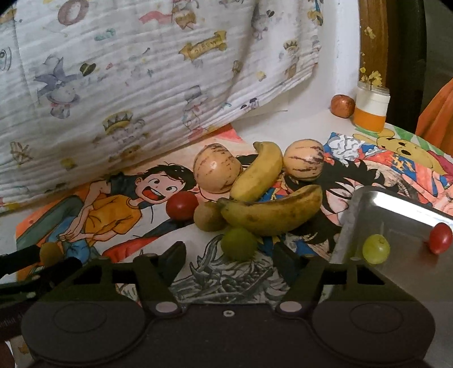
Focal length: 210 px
Where is the green grape relative to the green fruit at pixel 238,244 in the image, left or right?
A: left B: right
B
Seen from the camera, does the green grape appear closer or farther than the jar?
A: farther B: closer
B
Which way, left or right, should the small brown fruit at pixel 207,216 be dragged across the image to reach the jar?
A: left B: right
B
